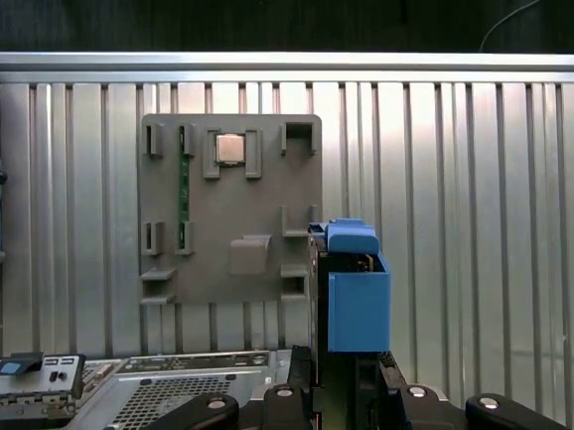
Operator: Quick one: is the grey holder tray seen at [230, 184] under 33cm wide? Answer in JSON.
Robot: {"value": true}
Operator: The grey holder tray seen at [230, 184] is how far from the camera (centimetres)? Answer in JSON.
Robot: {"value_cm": 45.2}
